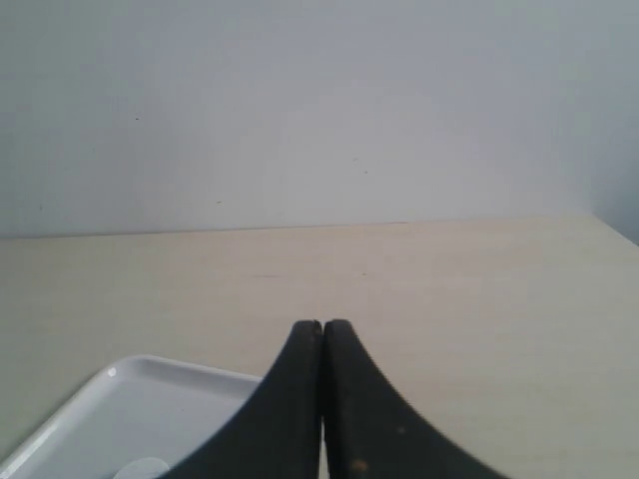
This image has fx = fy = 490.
[request] what is distance of the point at (309, 96) to the camera
Give it in cm. Reply in plain English.
[reply] It's roughly 63cm from the lens.
[request] what is distance of the point at (314, 94) to the camera
Give it in cm. Reply in plain English.
[reply] It's roughly 63cm from the lens.
[request] what is distance of the point at (131, 195) to the camera
Give it in cm. Reply in plain English.
[reply] It's roughly 69cm from the lens.
[request] what is distance of the point at (69, 286) to the camera
Give it in cm. Reply in plain English.
[reply] It's roughly 58cm from the lens.
[request] what is distance of the point at (473, 385) to the camera
Give it in cm. Reply in plain English.
[reply] It's roughly 42cm from the lens.
[request] what is distance of the point at (155, 115) to the camera
Give it in cm. Reply in plain English.
[reply] It's roughly 64cm from the lens.
[request] distance from the point at (155, 115) to the point at (212, 402), in cm? Reply in plain English.
[reply] My estimate is 39cm.
[request] How far is the point at (212, 402) from me, looking through this camera, in cm? Reply in plain English.
[reply] 40cm, roughly.
